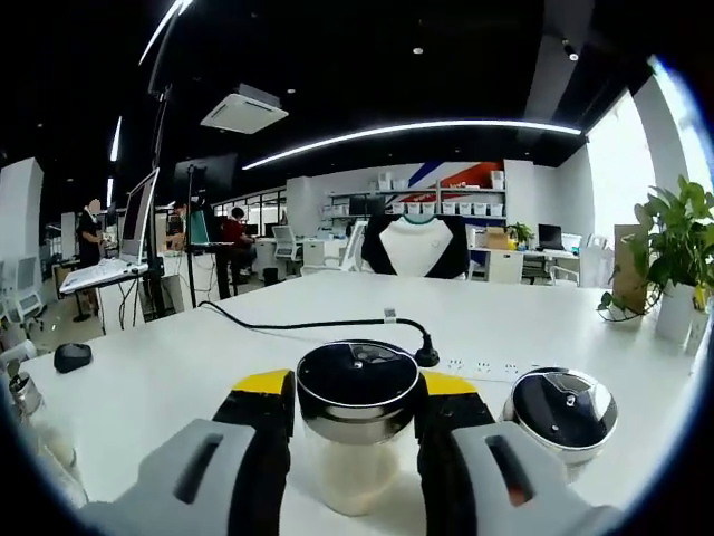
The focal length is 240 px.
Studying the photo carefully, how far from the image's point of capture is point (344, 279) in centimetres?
85.8

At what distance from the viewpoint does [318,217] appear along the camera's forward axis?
18.841 feet

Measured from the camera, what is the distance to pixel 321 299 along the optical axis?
611 millimetres

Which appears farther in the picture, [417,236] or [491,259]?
[491,259]

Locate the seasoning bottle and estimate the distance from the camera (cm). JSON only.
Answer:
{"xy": [355, 469], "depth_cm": 7.9}

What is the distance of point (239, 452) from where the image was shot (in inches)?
1.68

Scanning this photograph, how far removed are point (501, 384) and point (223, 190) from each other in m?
1.928

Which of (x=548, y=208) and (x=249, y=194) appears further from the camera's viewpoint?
(x=249, y=194)

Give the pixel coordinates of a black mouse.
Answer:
(73, 355)

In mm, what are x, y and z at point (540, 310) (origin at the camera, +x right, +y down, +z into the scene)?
(463, 108, 441)

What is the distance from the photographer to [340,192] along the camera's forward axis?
564.3 cm

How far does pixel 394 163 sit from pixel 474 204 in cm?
211.1

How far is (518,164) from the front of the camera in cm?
361.5

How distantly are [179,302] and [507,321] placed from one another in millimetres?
2121

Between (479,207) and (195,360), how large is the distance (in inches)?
191.19

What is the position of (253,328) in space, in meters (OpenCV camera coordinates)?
(-0.191, 0.117, 0.410)

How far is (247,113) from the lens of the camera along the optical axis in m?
2.329

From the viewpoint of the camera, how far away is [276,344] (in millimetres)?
355

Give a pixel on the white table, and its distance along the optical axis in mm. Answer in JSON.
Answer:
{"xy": [167, 379], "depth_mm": 214}

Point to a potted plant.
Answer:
[673,251]

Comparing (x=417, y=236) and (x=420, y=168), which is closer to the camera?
(x=417, y=236)
